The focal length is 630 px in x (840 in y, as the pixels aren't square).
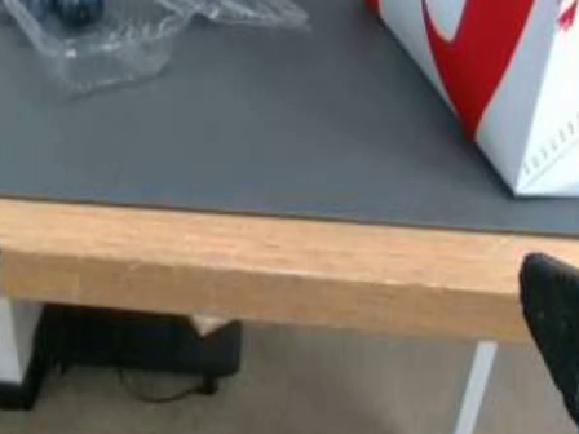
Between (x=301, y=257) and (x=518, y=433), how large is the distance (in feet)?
3.907

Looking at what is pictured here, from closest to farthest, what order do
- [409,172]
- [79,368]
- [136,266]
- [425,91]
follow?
[136,266] → [409,172] → [425,91] → [79,368]

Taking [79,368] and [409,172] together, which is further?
[79,368]

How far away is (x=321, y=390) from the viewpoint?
133.8 cm

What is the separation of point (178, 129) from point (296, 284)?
125 mm

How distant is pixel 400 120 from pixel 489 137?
0.057 metres

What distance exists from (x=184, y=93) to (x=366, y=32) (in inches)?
6.70

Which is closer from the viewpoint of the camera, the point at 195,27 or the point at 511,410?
the point at 195,27

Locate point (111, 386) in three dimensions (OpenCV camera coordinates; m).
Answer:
(-0.375, 0.269, 1.272)

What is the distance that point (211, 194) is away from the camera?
0.306 metres

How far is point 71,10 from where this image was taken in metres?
0.460

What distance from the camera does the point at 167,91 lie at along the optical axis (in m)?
0.395

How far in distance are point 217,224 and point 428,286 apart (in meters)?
0.095

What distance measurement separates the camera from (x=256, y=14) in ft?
1.587

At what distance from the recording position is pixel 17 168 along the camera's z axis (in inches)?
12.27

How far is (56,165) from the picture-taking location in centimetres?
31.7

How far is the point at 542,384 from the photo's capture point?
1433 mm

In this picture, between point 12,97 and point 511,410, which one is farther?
point 511,410

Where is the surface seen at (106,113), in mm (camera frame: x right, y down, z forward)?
(-110, -47, 364)

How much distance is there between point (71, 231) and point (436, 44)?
0.757ft

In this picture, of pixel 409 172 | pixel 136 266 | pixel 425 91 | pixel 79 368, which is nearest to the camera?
pixel 136 266

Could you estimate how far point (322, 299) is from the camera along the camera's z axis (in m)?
0.270

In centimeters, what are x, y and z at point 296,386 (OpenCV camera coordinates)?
(1.1, 27.2, 134.0)
